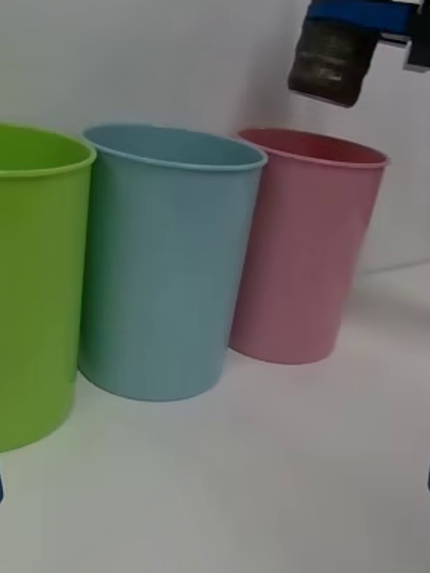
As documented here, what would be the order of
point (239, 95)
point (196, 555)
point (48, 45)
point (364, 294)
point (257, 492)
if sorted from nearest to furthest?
point (196, 555) < point (257, 492) < point (48, 45) < point (239, 95) < point (364, 294)

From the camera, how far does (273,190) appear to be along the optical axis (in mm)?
528

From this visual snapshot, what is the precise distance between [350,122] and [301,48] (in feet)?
0.889

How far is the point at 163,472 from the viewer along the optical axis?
0.426m

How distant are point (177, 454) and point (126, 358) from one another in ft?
0.315

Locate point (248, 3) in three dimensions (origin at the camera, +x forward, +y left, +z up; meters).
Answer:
(0.597, -0.034, 0.287)

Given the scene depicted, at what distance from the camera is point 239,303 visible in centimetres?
58.8

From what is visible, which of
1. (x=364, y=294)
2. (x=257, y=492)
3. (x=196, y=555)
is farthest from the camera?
(x=364, y=294)

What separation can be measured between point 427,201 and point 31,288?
0.706 m

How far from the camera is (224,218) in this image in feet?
1.495

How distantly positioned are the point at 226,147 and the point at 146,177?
0.134 metres

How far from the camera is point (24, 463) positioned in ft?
1.365

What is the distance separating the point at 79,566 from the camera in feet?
1.121

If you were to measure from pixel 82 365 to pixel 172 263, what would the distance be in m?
0.146

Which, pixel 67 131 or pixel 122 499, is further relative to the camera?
pixel 67 131

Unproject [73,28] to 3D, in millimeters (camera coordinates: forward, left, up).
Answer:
(510, 123, 223)

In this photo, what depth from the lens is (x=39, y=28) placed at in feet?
1.620

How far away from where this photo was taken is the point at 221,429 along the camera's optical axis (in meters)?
0.482

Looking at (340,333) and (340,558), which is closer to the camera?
(340,558)

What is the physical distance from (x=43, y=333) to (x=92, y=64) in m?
0.263

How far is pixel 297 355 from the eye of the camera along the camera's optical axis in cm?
59.6

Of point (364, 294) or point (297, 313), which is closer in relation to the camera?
point (297, 313)

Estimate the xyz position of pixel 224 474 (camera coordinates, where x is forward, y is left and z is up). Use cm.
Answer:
(43.2, -0.7, -14.1)
